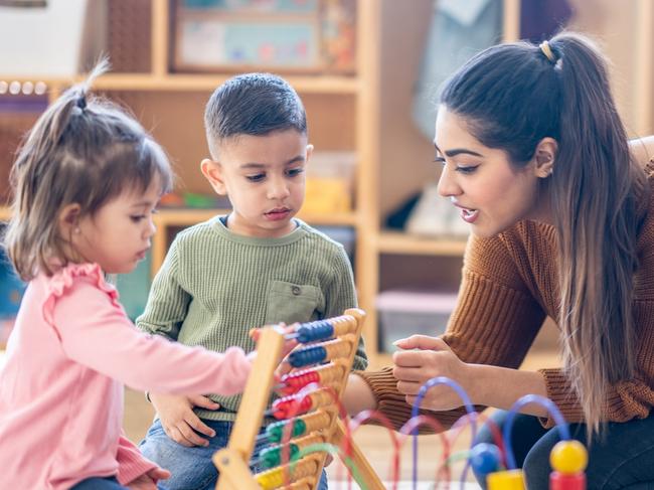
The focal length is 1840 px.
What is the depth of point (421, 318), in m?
3.21
